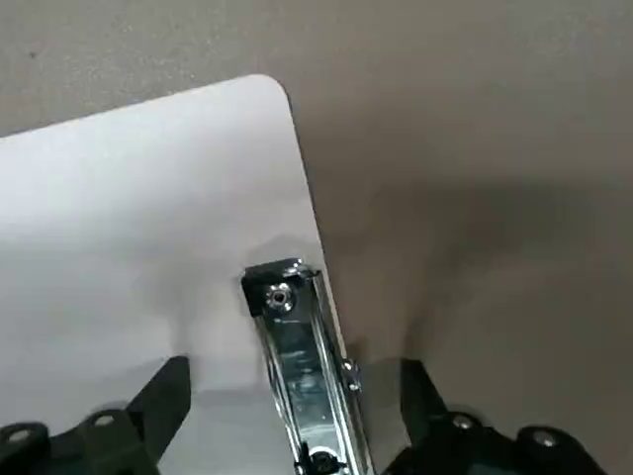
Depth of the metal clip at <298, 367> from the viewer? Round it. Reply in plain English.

I'd estimate 0.14 m.

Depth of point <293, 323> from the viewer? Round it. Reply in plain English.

I'd estimate 0.13 m.

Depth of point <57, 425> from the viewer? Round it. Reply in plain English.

I'd estimate 0.16 m.

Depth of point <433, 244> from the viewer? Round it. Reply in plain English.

I'd estimate 0.14 m.

